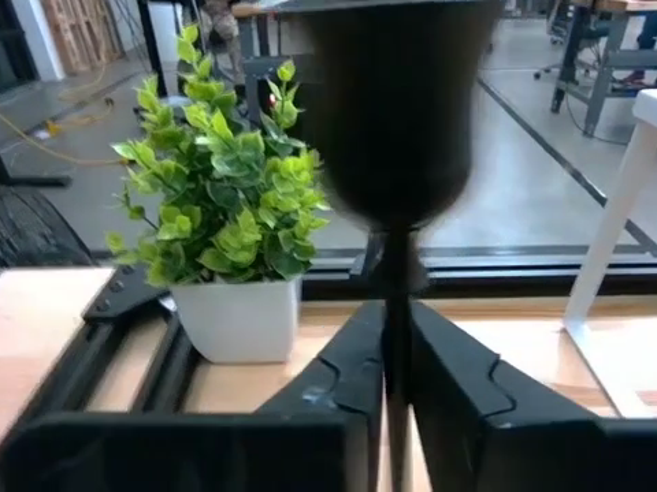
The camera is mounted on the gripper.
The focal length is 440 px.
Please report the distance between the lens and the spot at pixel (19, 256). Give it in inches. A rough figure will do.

About 42 in

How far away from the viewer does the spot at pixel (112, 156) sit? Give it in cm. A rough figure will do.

About 285 cm

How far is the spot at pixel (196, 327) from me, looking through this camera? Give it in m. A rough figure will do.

About 0.25 m

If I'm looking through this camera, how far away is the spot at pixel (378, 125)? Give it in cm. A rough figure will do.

About 7 cm

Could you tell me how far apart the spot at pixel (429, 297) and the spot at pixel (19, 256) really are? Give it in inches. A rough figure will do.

About 43 in

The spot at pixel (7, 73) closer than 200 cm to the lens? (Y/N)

N

